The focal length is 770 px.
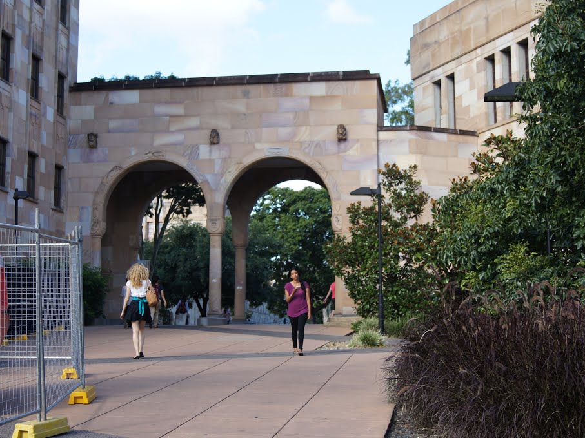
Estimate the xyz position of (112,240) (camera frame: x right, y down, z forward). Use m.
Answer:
(-8.51, 1.02, 36.28)

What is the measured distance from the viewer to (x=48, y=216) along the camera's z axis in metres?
30.9

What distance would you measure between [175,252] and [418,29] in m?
24.2

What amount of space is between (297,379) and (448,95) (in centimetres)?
2918

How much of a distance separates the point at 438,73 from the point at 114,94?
1673 centimetres

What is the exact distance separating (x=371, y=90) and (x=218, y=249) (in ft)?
29.2

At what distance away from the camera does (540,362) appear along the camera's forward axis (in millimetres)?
6787

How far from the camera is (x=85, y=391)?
9.74 meters

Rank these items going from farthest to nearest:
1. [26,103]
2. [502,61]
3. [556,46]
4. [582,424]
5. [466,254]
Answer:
[502,61]
[26,103]
[466,254]
[556,46]
[582,424]

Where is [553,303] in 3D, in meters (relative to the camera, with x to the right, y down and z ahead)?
(2.78, 0.90, 8.25)

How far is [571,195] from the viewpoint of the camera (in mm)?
10356

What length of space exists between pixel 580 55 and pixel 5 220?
74.6ft

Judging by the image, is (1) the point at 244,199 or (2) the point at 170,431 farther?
(1) the point at 244,199

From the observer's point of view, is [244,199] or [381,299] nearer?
[381,299]

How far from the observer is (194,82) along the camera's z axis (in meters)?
31.6

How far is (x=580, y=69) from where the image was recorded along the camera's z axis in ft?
32.6

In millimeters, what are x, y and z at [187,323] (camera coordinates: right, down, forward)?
(-9477, 9390, 69209)

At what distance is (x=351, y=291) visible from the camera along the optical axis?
24726 millimetres

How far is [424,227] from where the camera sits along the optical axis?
23.8 meters

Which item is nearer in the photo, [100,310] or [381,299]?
[381,299]

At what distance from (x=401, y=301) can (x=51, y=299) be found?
51.0 ft

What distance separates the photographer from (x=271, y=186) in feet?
123

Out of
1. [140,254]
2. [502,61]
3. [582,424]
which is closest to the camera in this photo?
[582,424]
